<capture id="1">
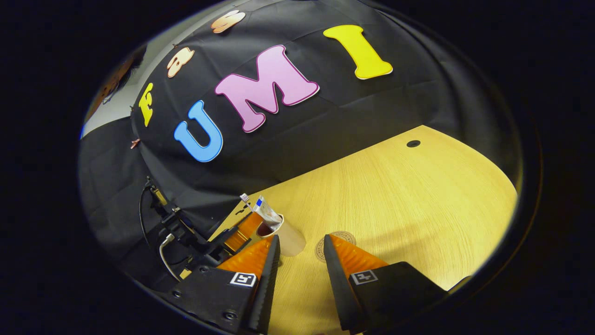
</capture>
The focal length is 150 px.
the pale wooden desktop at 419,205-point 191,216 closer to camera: the pale wooden desktop at 419,205
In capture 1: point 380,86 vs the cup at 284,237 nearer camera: the cup at 284,237
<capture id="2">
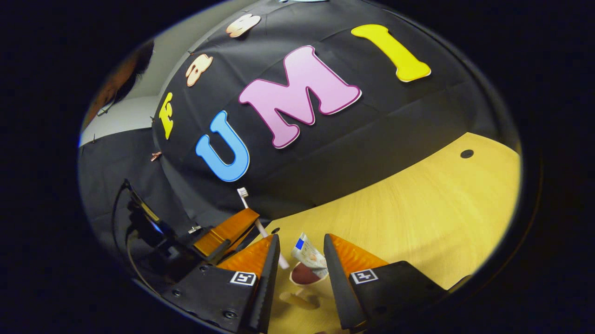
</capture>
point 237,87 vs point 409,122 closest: point 409,122
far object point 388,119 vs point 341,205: point 341,205
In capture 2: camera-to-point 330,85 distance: 387 mm
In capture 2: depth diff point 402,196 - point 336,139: -138 mm
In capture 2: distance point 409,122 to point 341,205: 409 mm
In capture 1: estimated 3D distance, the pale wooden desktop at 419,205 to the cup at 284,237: 285 mm
